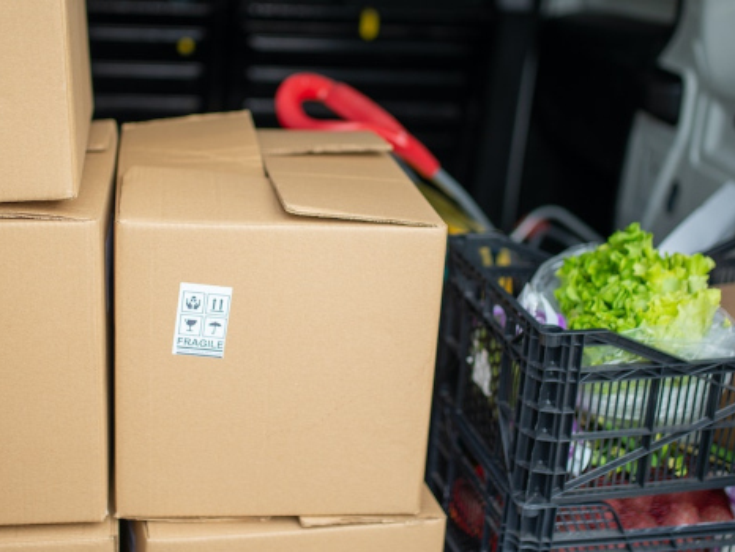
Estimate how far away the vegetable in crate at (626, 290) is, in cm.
142.9
